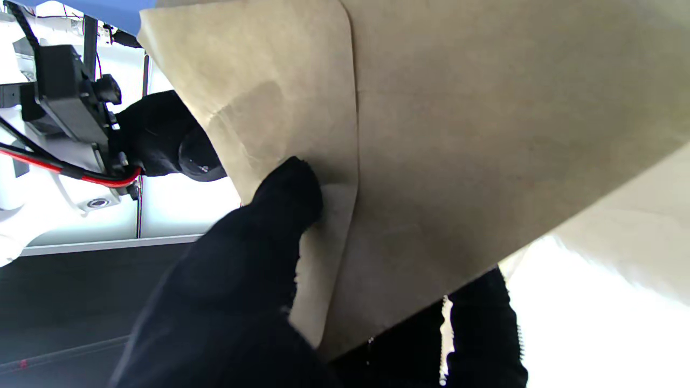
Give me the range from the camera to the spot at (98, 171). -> 18.5 centimetres
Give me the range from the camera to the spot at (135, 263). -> 292.3 centimetres
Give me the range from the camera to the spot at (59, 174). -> 17.0 centimetres
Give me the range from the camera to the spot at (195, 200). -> 321.2 centimetres
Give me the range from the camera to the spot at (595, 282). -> 37.7 centimetres
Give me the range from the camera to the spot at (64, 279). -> 249.7 centimetres
